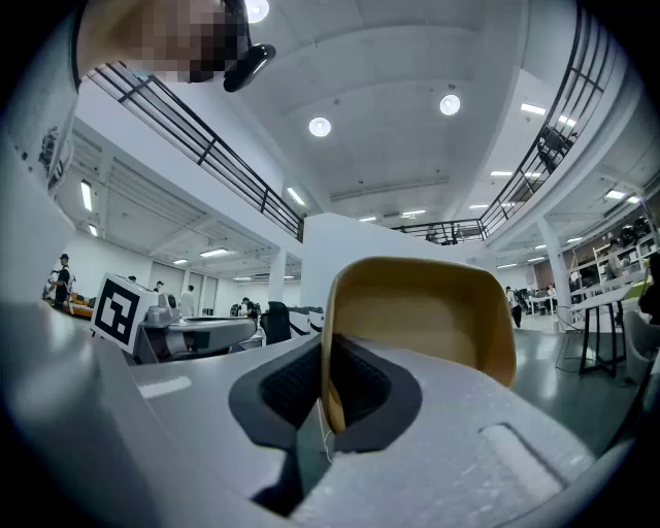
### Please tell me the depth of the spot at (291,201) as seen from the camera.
6.006 m

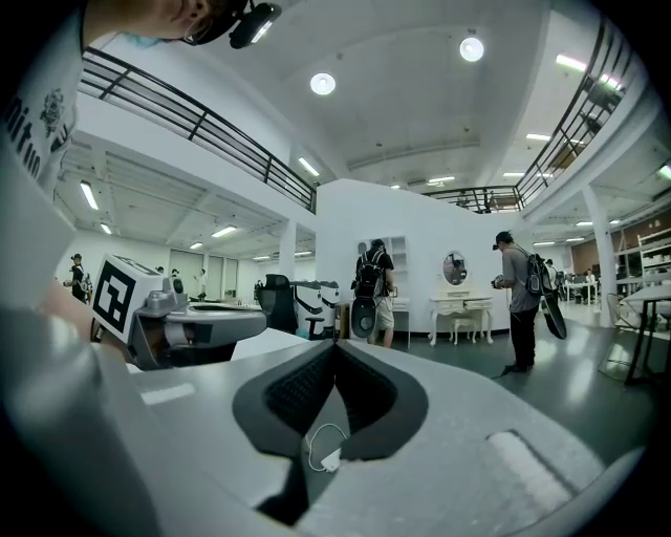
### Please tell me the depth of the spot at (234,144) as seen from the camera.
2.058 m

